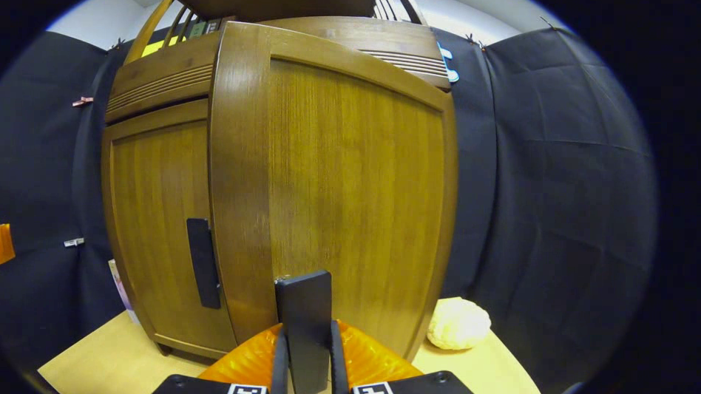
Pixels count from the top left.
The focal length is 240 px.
Query: Between the spot at (161, 333) and the spot at (215, 327), how far is it? (Unit: metres)
Result: 0.17
Query: Please report the distance between the lens and the spot at (147, 273). (Unit: metres)
Result: 0.26
Query: how far away is the spot at (479, 97) from the camera in this shot
(Unit: metres)
Result: 0.93
Query: Is it the case that the spot at (328, 132) is closer to the camera than the spot at (173, 143)?
Result: Yes
Query: Tell me how far it is between the spot at (147, 273) and the spot at (173, 143). (Unit: metres)
Result: 0.25
